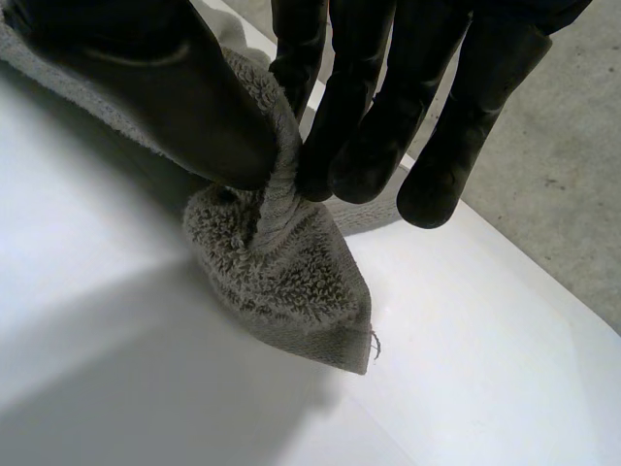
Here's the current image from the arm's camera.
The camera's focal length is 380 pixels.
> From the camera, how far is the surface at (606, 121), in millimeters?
535mm.
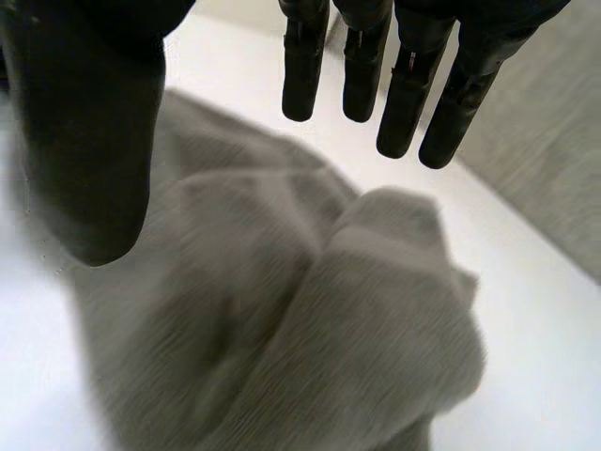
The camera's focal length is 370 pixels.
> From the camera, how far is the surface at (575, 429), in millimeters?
320mm.
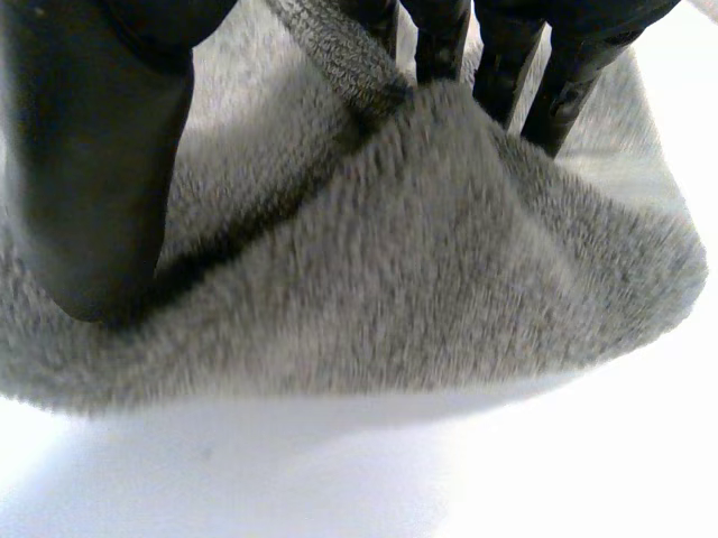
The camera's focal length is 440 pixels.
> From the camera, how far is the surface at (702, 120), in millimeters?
386mm.
